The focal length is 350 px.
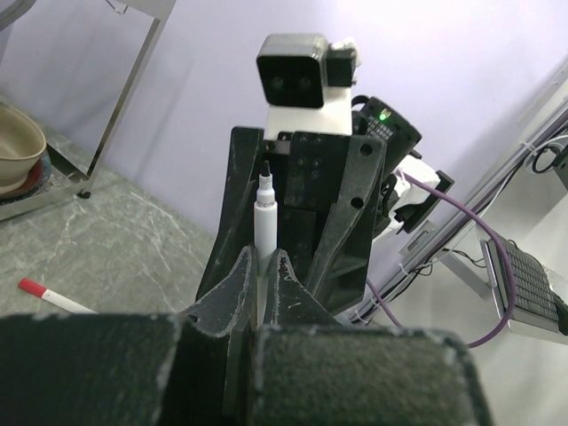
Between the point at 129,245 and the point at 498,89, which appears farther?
the point at 498,89

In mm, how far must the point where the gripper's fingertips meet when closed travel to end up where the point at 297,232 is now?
81

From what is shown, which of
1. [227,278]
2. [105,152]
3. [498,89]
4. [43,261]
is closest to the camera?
[227,278]

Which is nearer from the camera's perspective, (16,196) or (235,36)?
(16,196)

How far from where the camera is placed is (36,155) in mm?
471

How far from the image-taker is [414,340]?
3.4 cm

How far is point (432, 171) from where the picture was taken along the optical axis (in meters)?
0.517

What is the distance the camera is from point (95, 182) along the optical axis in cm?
68.7

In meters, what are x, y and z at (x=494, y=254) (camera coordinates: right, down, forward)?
(0.374, 0.069, 0.608)

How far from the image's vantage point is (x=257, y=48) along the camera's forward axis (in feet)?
2.297

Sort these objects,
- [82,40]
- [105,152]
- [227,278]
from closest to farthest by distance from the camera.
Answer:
[227,278]
[105,152]
[82,40]

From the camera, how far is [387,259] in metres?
0.829

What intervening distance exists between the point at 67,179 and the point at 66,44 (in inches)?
13.12

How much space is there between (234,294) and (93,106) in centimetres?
83.5

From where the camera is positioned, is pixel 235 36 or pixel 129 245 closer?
pixel 129 245

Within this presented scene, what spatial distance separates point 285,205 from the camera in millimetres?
228

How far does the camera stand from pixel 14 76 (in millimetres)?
767

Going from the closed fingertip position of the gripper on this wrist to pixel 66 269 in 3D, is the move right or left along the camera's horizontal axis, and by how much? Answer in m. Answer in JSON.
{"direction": "left", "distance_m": 0.299}

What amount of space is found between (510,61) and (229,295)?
0.796m

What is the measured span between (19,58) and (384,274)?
0.960 m

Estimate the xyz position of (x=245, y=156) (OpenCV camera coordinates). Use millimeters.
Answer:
(-23, -37, 217)

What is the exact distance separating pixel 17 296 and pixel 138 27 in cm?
56.7

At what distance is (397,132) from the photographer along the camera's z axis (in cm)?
27.2

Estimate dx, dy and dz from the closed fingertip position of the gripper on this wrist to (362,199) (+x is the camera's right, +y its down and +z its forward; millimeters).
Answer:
(50, -27, 45)

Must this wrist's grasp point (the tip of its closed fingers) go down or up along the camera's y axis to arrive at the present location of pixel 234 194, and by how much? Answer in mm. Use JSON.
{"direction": "up", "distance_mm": 30}

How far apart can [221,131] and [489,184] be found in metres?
0.576

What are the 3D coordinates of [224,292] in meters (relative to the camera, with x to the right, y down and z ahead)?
(-0.016, 0.021, 0.095)
